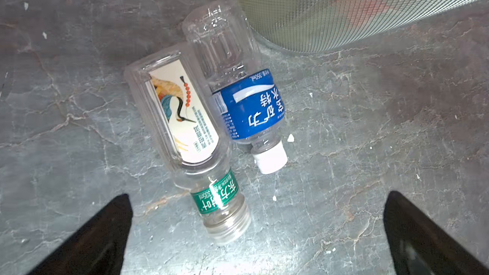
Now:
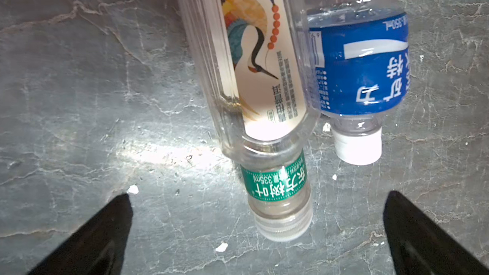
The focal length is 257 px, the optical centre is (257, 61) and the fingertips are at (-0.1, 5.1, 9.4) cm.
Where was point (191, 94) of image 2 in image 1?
[152, 157]
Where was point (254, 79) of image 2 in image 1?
[181, 125]
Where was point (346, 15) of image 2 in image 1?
[230, 78]
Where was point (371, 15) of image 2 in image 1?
[243, 75]
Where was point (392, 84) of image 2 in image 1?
[267, 109]
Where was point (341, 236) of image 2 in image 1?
[295, 250]
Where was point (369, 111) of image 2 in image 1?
[260, 130]
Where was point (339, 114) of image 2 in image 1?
[245, 138]
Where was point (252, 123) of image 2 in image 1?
[185, 152]
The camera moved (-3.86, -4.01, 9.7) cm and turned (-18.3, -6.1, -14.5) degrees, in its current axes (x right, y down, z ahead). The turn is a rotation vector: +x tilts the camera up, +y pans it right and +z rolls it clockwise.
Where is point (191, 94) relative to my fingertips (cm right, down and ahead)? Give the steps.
In image 1: (152, 157)
Lens distortion: small, but non-square pixels can throw off triangulation
Depth ≈ 16.8 cm
Right of the camera ≈ -4.3 cm
Down from the camera ≈ 2.0 cm
Offset = (right, down, depth) − fingertips = (-4.3, 2.0, 16.8) − (-0.1, 5.1, 9.4) = (-4.2, -3.1, 7.4) cm
Between the fingers? no
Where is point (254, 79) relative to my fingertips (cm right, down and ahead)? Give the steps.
In image 1: (181, 125)
Lens distortion: small, but non-square pixels can throw off triangulation
Depth ≈ 11.5 cm
Right of the camera = (x − centre x) × depth ÷ focal length = (254 − 257) × 11.5 ÷ 257 = -0.1 cm
Down from the camera = (y − centre y) × depth ÷ focal length = (79 − 61) × 11.5 ÷ 257 = 0.8 cm
Offset = (right, down, depth) − fingertips = (-0.1, 0.8, 11.5) − (-0.1, 5.1, 9.4) = (0.0, -4.3, 2.1) cm
Between the fingers? no
